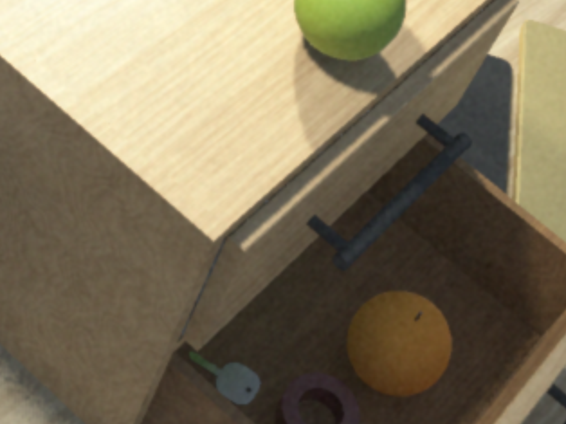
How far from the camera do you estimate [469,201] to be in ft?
3.19

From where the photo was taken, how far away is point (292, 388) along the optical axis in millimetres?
902

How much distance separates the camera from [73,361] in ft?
2.77

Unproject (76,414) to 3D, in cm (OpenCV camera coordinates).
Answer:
(-13.6, 13.2, 88.3)

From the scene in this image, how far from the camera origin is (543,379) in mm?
850

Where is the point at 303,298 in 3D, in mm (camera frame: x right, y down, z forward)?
(15, 62, 967)

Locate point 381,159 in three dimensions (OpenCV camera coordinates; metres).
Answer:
(0.061, -0.033, 0.837)

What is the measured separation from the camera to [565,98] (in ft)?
3.80

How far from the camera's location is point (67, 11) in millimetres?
724

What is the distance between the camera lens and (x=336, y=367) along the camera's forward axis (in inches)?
37.13

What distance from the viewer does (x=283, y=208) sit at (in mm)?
708

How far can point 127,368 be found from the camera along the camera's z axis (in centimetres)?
80.3
